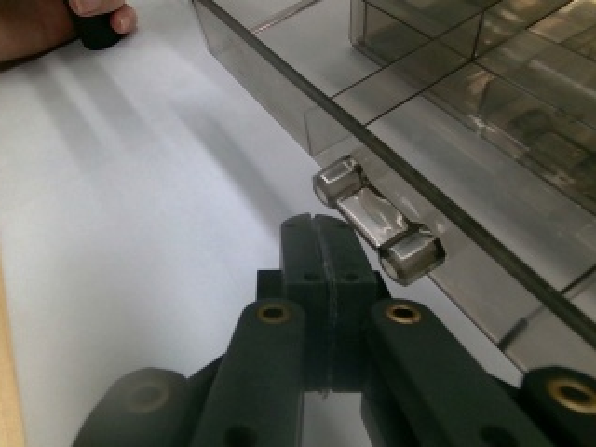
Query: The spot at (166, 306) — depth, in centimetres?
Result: Maybe 13.5 centimetres.
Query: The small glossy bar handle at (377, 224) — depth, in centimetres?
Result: Maybe 8.7 centimetres.
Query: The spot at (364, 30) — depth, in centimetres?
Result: Maybe 19.9 centimetres.
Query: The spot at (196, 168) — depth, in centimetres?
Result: Maybe 17.1 centimetres.
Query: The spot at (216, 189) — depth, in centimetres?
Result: Maybe 16.3 centimetres.
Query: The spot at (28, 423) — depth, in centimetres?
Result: Maybe 11.7 centimetres.
